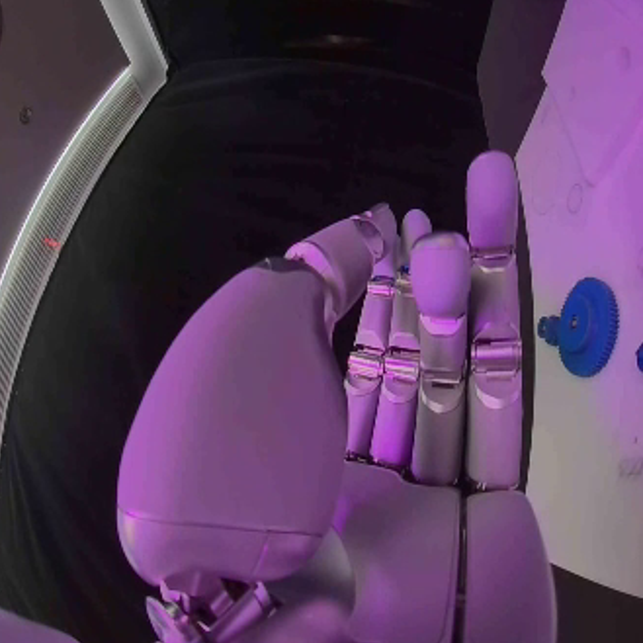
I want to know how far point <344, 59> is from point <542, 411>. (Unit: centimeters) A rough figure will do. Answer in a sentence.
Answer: Point <344, 59> and point <542, 411> are 115 centimetres apart.
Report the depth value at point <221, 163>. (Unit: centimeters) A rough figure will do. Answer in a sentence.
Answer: The camera is separated from point <221, 163> by 84 centimetres.
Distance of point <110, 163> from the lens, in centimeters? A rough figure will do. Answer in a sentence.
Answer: The distance between the camera and point <110, 163> comes out to 101 centimetres.
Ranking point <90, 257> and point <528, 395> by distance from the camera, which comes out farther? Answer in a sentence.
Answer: Of point <90, 257> and point <528, 395>, the camera is farther from point <90, 257>.
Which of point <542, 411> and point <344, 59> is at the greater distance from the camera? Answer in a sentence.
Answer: Between point <542, 411> and point <344, 59>, the object deeper in the scene is point <344, 59>.
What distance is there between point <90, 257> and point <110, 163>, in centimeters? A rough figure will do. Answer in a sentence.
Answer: distance from point <90, 257> to point <110, 163> is roughly 49 centimetres
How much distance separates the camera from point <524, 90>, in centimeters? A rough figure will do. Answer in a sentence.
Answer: Measured from the camera, point <524, 90> is 23 centimetres away.
